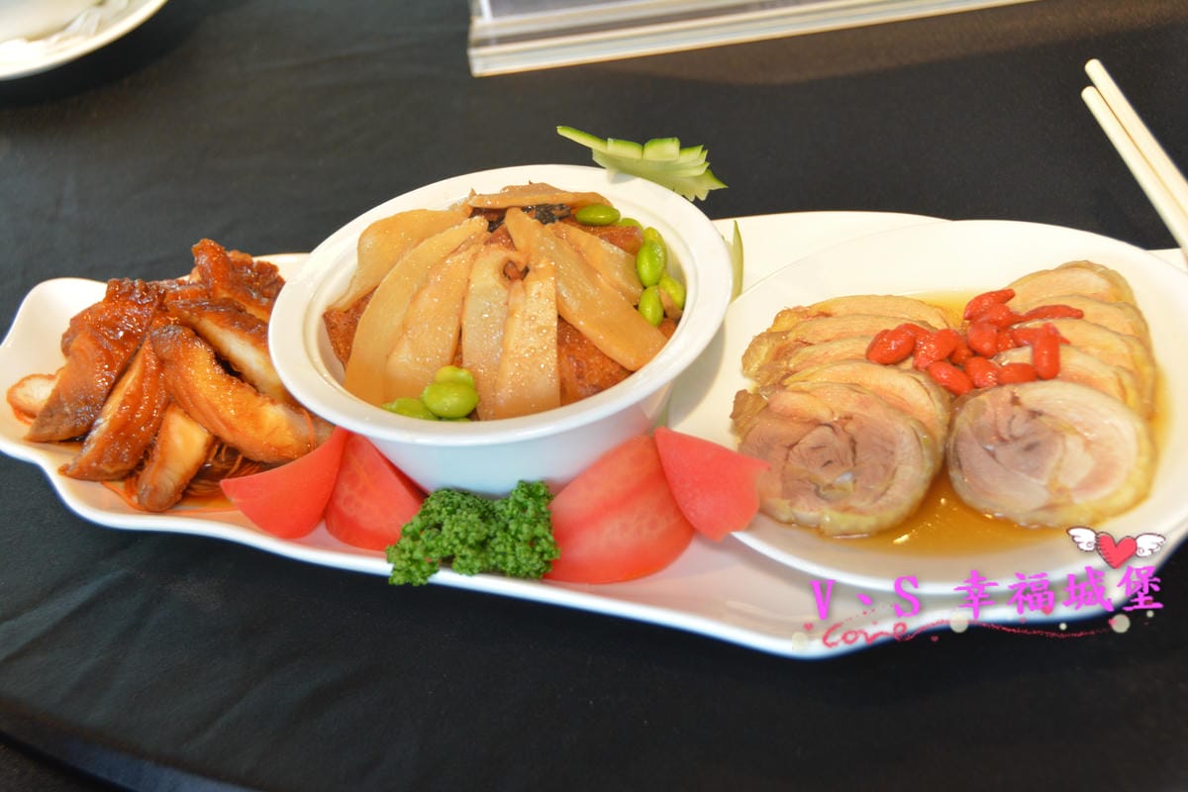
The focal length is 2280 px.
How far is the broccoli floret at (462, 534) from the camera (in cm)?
73.1
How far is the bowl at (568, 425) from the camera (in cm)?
78.3
